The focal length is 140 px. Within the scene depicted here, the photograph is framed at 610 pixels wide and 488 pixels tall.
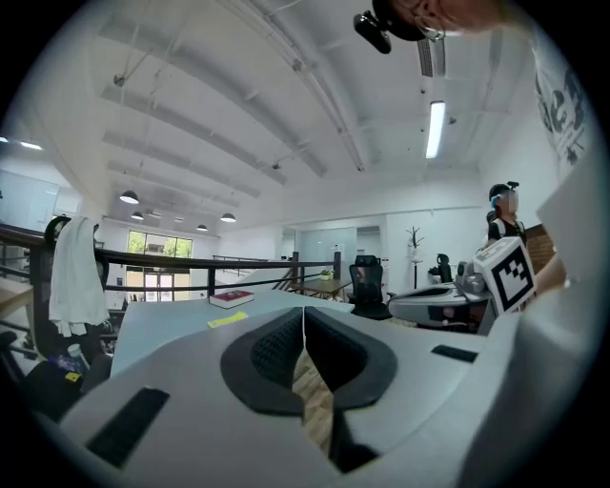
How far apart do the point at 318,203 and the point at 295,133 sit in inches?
82.79

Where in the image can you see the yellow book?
(227,320)

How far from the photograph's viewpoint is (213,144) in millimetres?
2738

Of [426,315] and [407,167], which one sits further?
[407,167]

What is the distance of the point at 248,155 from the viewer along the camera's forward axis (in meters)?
3.54

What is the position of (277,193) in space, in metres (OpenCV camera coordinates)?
(-1.013, -1.761, 5.336)

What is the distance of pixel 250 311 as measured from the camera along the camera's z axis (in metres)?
0.76

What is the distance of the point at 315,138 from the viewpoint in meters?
2.89

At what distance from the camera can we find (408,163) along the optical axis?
9.964 ft

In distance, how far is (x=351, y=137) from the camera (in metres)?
2.44

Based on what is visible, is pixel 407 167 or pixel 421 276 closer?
pixel 421 276

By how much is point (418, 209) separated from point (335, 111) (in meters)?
2.73

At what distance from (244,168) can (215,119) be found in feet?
5.94

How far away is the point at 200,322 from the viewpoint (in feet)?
1.70

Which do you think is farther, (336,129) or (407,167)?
(407,167)

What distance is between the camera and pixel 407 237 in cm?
288.0

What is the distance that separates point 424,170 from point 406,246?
2.05 metres

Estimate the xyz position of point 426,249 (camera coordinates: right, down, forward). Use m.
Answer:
(2.695, 0.212, 2.606)
